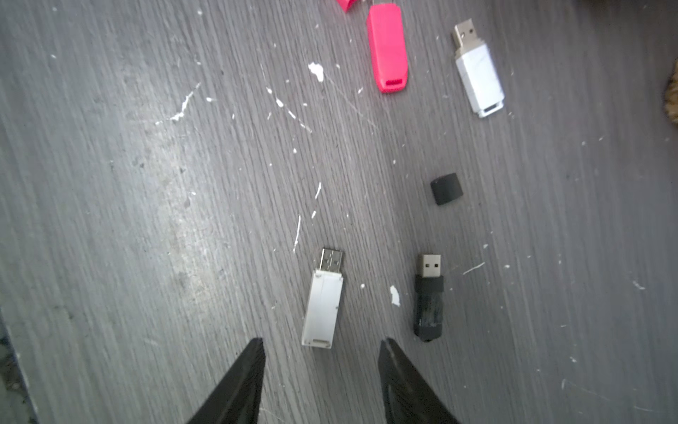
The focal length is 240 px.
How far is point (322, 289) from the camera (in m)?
0.135
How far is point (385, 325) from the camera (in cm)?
14.9
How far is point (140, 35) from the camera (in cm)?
12.9
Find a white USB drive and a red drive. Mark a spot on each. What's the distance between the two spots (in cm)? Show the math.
White USB drive: pixel (474, 64), depth ~ 14.4 cm
Red drive: pixel (385, 18), depth ~ 13.5 cm
Difference in the image plane ~ 6.0 cm
Depth difference = 14.4 - 13.5 = 0.9 cm
Distance = sqrt(difference in the image plane**2 + depth difference**2) = sqrt(6.0**2 + 0.9**2) = 6.1 cm
